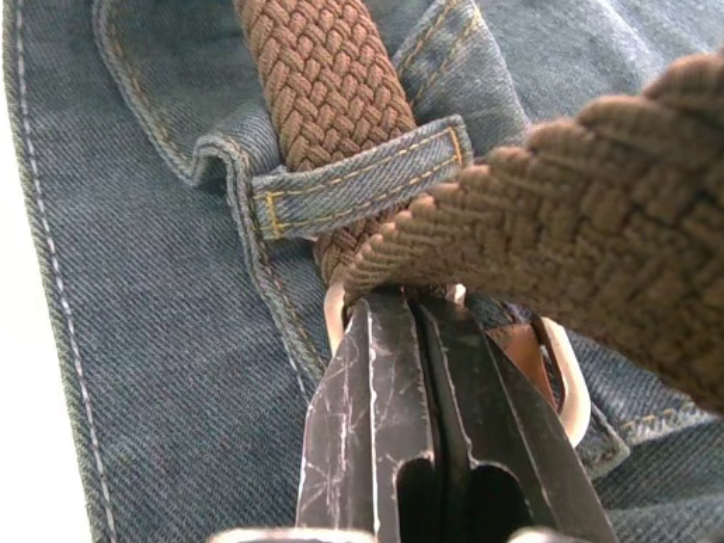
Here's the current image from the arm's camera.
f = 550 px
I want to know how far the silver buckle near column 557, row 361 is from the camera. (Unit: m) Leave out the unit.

0.091

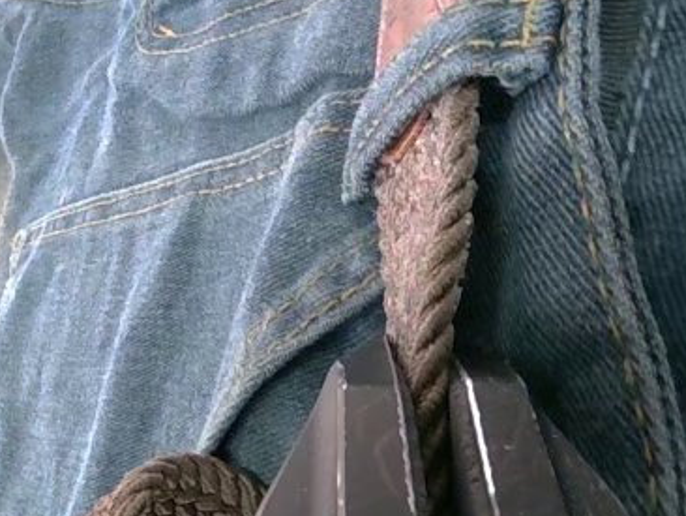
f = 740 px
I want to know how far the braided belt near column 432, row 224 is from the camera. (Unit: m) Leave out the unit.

0.086

